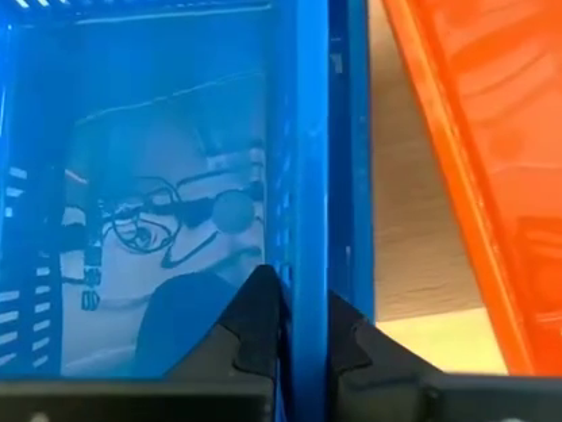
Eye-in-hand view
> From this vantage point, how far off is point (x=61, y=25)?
About 17.5 cm
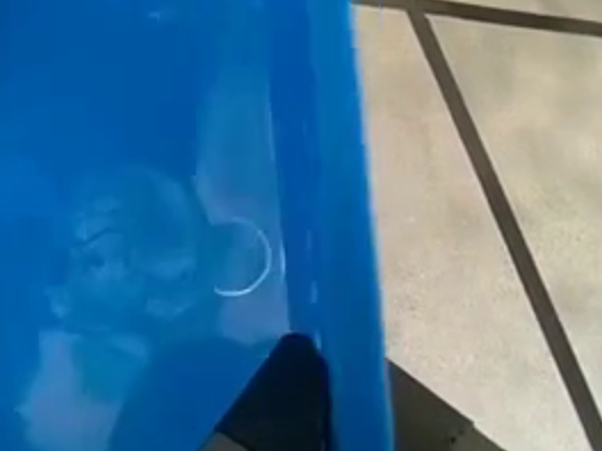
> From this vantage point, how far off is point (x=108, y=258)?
About 12.6 cm
